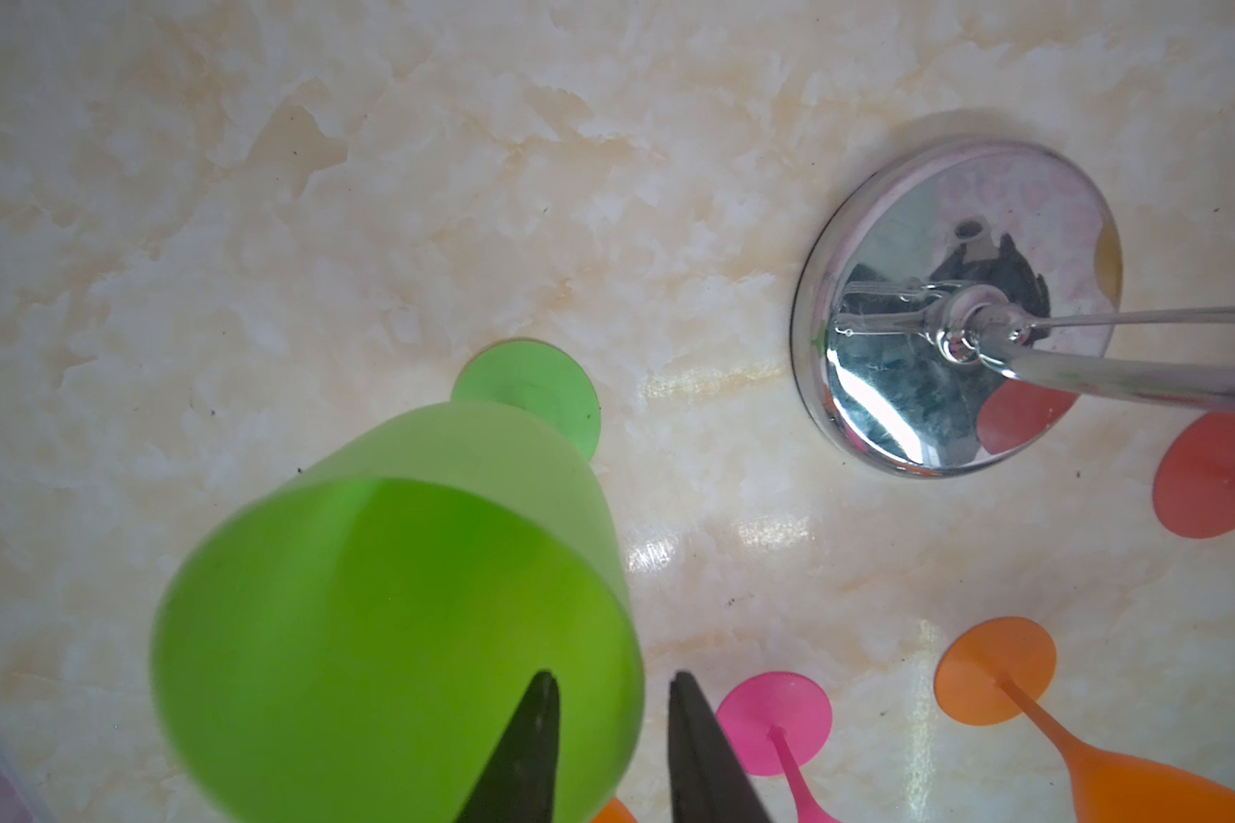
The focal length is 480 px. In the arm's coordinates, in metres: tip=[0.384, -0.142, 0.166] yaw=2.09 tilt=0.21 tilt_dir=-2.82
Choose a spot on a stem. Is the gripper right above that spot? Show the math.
Stem: at (801, 794)
Spot straight below the gripper: (606, 704)
Offset right in the image ≈ 0.109 m
Offset up in the image ≈ -0.167 m
Image right, in the arm's axes = (cos(yaw), sin(yaw)) = (cos(2.09), sin(2.09)) = (-0.496, 0.868)
Image up, in the arm's axes = (-sin(yaw), cos(yaw)) = (-0.868, -0.496)
Move = offset right × image right + offset up × image up = 0.109 × (-0.496, 0.868) + (-0.167) × (-0.868, -0.496) = (0.091, 0.177) m
Target = tip + move = (0.384, -0.142) + (0.091, 0.177) = (0.475, 0.035) m
Distance to move = √(0.091² + 0.177²) = 0.199 m
Lined up (within 0.02 m)? 0.199 ≥ 0.02, so no
